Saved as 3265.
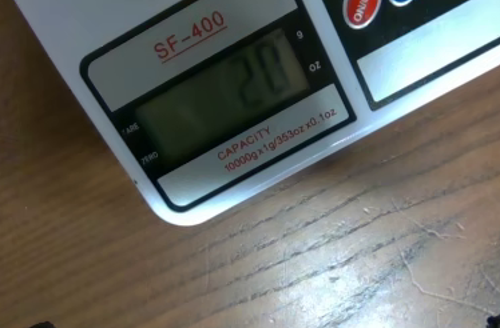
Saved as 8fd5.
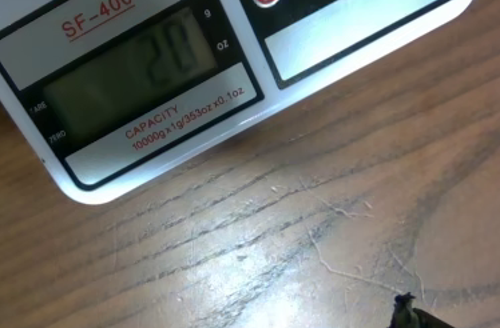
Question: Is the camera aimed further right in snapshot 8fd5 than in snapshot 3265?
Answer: Yes

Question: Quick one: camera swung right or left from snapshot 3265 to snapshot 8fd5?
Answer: Right

